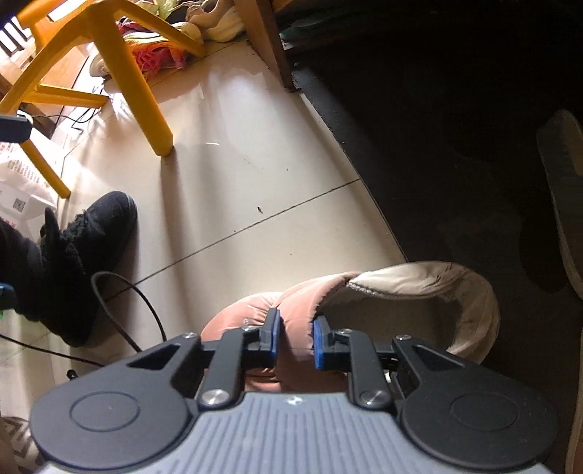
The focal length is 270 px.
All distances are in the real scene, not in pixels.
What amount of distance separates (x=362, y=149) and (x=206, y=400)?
1.013 feet

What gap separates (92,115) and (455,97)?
2.751 feet

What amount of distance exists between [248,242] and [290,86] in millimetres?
250

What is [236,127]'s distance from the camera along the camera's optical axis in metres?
0.355

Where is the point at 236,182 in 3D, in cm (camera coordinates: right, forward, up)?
(-7.1, 32.4, 8.7)

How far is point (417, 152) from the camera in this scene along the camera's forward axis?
28.3 centimetres

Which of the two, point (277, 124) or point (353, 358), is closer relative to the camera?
point (353, 358)

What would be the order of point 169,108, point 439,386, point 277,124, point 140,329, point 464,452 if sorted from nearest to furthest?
1. point 464,452
2. point 439,386
3. point 140,329
4. point 277,124
5. point 169,108

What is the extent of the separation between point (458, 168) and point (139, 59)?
0.656 meters

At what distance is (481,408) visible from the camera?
4.5cm

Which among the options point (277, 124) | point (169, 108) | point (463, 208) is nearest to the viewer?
point (463, 208)

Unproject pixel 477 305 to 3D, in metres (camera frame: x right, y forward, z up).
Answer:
(0.102, 0.124, -0.029)

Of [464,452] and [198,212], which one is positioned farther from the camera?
[198,212]

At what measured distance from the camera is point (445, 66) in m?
0.318

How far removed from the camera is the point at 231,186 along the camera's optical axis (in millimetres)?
323

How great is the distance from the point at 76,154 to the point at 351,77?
2.081ft

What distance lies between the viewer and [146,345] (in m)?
0.286

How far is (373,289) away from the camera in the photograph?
152mm

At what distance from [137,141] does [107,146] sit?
0.106m

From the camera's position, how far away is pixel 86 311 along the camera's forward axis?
28.9 centimetres

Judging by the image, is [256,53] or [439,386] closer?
[439,386]

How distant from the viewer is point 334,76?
347mm

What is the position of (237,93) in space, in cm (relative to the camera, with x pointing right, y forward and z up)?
(-9.2, 38.2, 26.0)
